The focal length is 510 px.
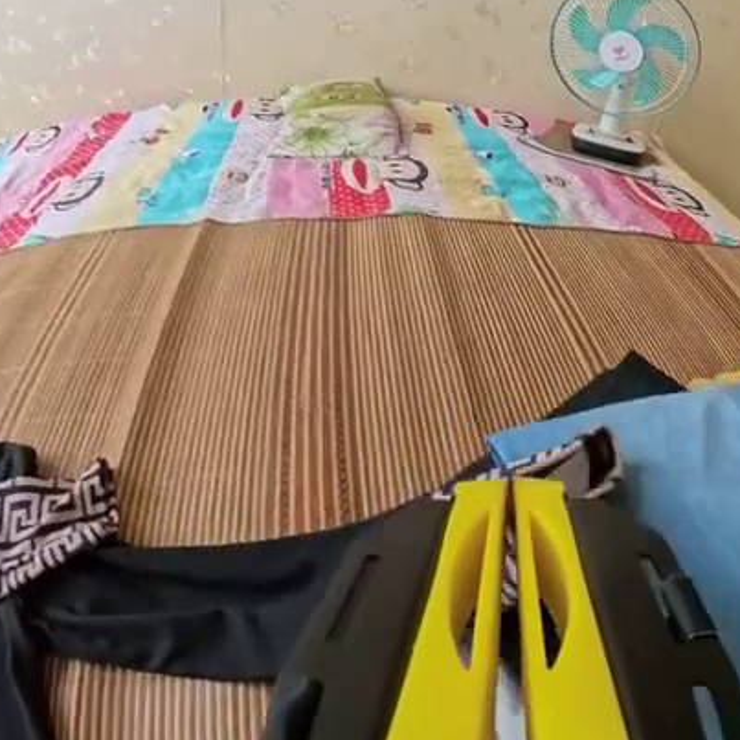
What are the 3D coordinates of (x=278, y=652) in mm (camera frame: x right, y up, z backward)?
(-75, -197, -338)

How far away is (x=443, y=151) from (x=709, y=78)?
1064mm

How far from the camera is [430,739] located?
0.185 ft

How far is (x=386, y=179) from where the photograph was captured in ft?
3.518

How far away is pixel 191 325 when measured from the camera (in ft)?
2.229

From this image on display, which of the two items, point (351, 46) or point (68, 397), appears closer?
point (68, 397)

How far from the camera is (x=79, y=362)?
629 millimetres

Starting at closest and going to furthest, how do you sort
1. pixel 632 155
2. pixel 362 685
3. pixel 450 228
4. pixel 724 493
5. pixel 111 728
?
pixel 362 685 < pixel 724 493 < pixel 111 728 < pixel 450 228 < pixel 632 155

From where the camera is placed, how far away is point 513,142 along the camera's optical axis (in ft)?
4.316

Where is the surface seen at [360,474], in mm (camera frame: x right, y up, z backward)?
(-11, -99, -496)

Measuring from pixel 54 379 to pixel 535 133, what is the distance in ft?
4.391

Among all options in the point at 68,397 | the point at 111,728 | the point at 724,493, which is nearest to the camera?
the point at 724,493

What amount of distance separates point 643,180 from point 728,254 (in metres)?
0.359

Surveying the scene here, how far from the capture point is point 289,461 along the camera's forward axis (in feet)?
1.659

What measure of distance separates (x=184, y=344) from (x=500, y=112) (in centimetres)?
128.6

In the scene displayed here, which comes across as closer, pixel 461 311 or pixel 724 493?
pixel 724 493

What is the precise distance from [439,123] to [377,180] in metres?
0.452

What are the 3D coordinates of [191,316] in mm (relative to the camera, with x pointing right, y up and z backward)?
(-238, 76, -694)

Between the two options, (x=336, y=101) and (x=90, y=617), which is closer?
(x=90, y=617)

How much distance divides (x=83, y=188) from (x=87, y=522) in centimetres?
90.9

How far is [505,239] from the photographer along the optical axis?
880 millimetres

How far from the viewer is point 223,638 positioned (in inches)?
13.81

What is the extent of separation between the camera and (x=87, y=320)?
69.6 centimetres
